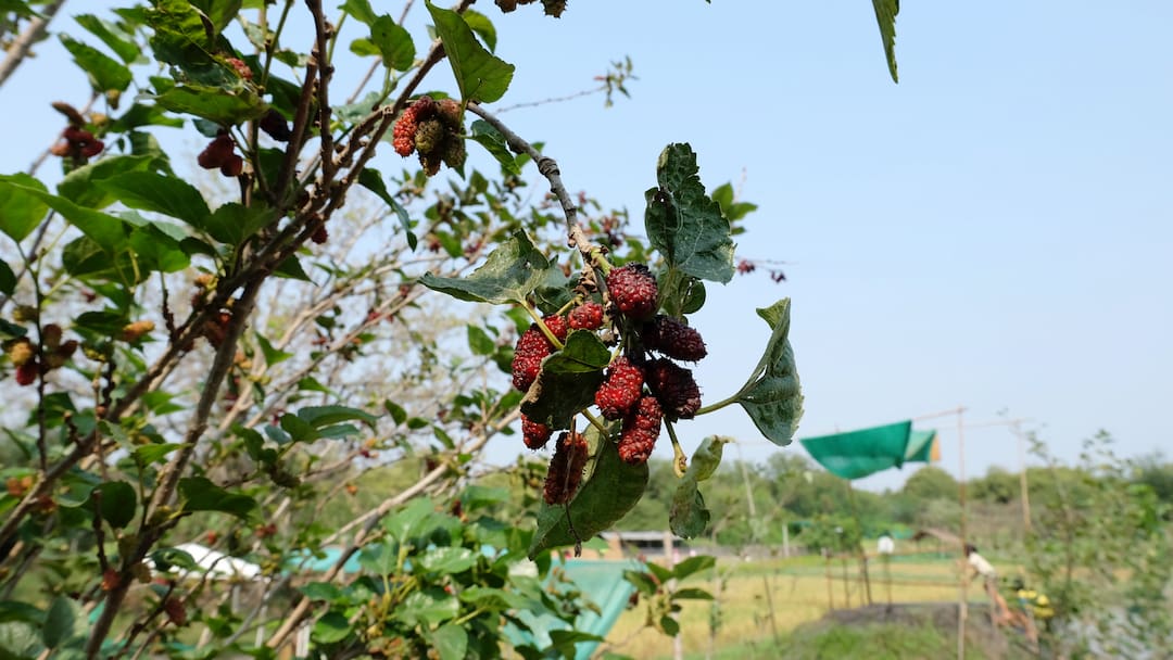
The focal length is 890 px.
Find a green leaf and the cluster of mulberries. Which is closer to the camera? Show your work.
Green leaf: at (774, 381), depth ≈ 29.4 cm
Cluster of mulberries: at (430, 134), depth ≈ 35.5 cm
Comparison: 29.4 < 35.5
Closer: green leaf
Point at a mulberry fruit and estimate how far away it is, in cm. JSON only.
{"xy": [566, 469], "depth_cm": 29.0}
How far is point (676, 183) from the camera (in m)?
0.28
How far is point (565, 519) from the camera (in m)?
0.30
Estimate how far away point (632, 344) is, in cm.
27.7
